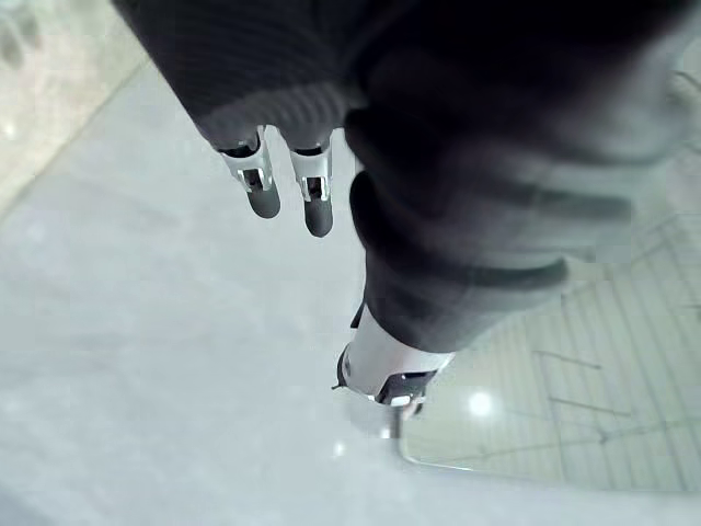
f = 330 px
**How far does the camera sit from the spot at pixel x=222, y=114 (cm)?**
9.1 cm

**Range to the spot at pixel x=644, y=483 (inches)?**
10.5 in

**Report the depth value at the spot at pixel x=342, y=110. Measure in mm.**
81 mm

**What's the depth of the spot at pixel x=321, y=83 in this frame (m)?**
0.074 m

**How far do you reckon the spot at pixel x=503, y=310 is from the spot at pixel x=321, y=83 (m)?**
0.065 m

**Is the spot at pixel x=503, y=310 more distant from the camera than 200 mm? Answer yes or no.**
no

